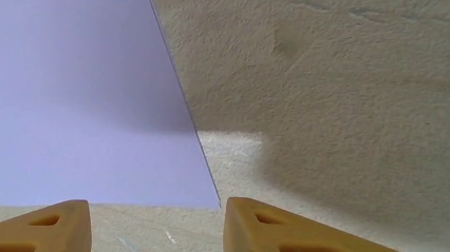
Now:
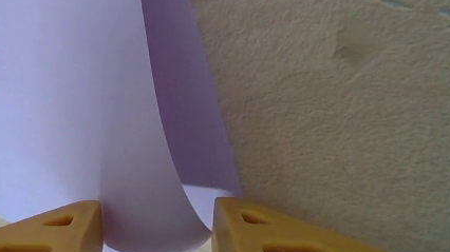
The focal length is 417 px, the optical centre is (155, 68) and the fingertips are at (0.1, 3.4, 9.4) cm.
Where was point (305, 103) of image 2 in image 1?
[254, 92]
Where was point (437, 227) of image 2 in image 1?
[365, 192]
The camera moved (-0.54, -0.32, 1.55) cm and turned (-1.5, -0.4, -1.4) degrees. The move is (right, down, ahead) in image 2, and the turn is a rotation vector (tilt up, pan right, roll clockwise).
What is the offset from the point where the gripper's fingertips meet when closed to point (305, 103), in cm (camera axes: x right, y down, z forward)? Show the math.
In image 1: (254, 92)
Lens distortion: small
Corrected for the turn = (254, 92) rotated by (1.5, 0.4, 1.4) degrees = (256, 84)
Disparity in x = 256 − 305 = -49 px
Pixels from centre = 256 − 155 = 101 px
Depth = (focal length × move right − pixels from centre × move ahead) ÷ disparity = (417 × (-0.54) − 101 × 1.55) ÷ (-49) = (-225.18 − 156.55) ÷ (-49) = -381.73 ÷ (-49) = 7.8 cm
Right of the camera = (x − centre x) × depth ÷ focal length = (305 − 155) × 7.8 ÷ 417 = 2.8 cm
Down from the camera = (y − centre y) × depth ÷ focal length = (103 − 68) × 7.8 ÷ 417 = 0.7 cm
From the fingertips = (right, down, depth) − fingertips = (2.8, 0.7, 7.8) − (0.1, 3.4, 9.4) = (2.7, -2.7, -1.6) cm
Is that point where the fingertips would close? no
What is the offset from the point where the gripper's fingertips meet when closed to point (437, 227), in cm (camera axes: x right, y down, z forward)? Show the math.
In image 1: (365, 192)
Lens distortion: small
Corrected for the turn = (365, 192) rotated by (1.5, 0.4, 1.4) degrees = (364, 186)
Disparity in x = 364 − 437 = -73 px
Pixels from centre = 364 − 155 = 209 px
Depth = (focal length × move right − pixels from centre × move ahead) ÷ disparity = (417 × (-0.54) − 209 × 1.55) ÷ (-73) = (-225.18 − 323.95) ÷ (-73) = -549.13 ÷ (-73) = 7.5 cm
Right of the camera = (x − centre x) × depth ÷ focal length = (437 − 155) × 7.5 ÷ 417 = 5.1 cm
Down from the camera = (y − centre y) × depth ÷ focal length = (227 − 68) × 7.5 ÷ 417 = 2.9 cm
From the fingertips = (right, down, depth) − fingertips = (5.1, 2.9, 7.5) − (0.1, 3.4, 9.4) = (5.0, -0.5, -1.9) cm
Is that point where the fingertips would close? no
